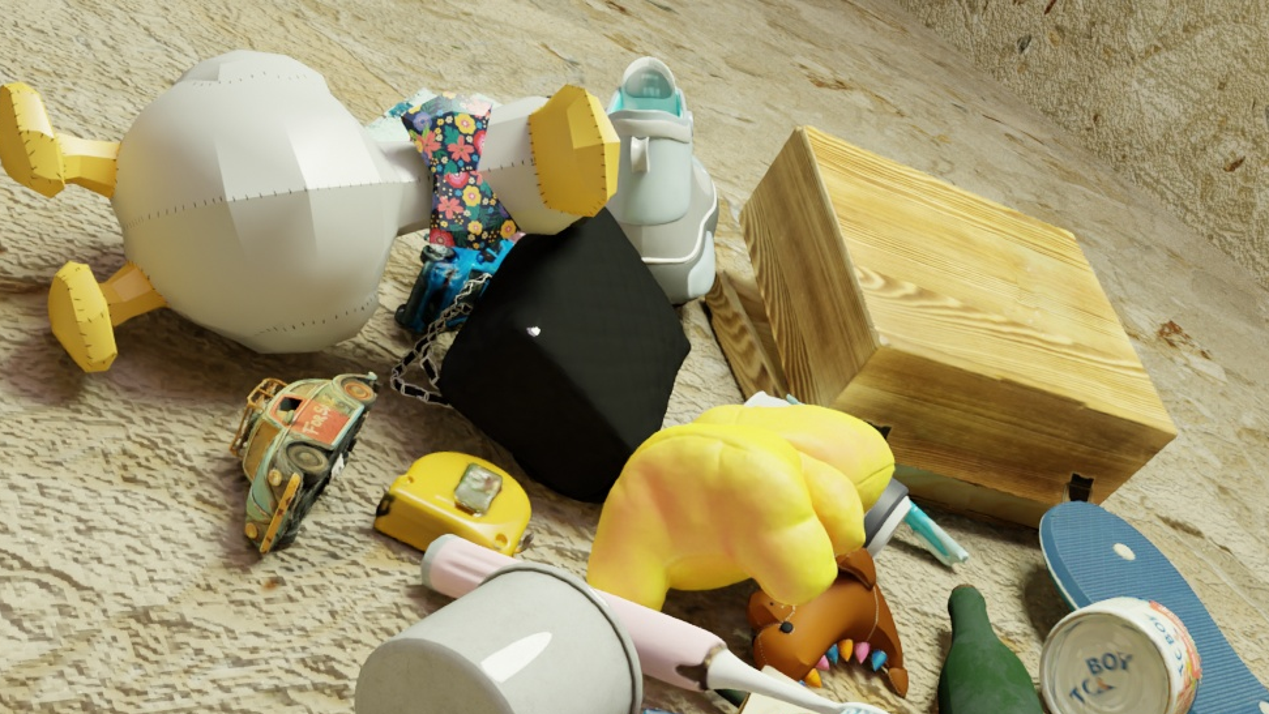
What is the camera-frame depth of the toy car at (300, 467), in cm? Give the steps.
Edges: (347, 372), (262, 554)
Real span parallel to the image plane ≈ 8.8 cm
Apparent span = √((347 − 262)² + (554 − 372)²) = 201 px
Focal length ≈ 1200 px
Distance = focal length × real span ÷ apparent span = 1200 × 8.8 ÷ 201 = 52.5 cm
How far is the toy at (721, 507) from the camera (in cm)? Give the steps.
Edges: (603, 505), (874, 505)
Real span parallel to the image plane ≈ 13.5 cm
Apparent span = 874 − 603 = 271 px
Distance = focal length × real span ÷ apparent span = 1200 × 13.5 ÷ 271 = 59.8 cm
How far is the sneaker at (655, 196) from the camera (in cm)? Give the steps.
Edges: (628, 65), (702, 296)
Real span parallel to the image plane ≈ 18.2 cm
Apparent span = √((702 − 628)² + (296 − 65)²) = 243 px
Distance = focal length × real span ÷ apparent span = 1200 × 18.2 ÷ 243 = 89.9 cm
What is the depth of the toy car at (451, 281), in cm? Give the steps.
Edges: (406, 330), (511, 241)
Real span parallel to the image plane ≈ 8.4 cm
Apparent span = √((511 − 406)² + (330 − 241)²) = 138 px
Distance = focal length × real span ÷ apparent span = 1200 × 8.4 ÷ 138 = 73.0 cm
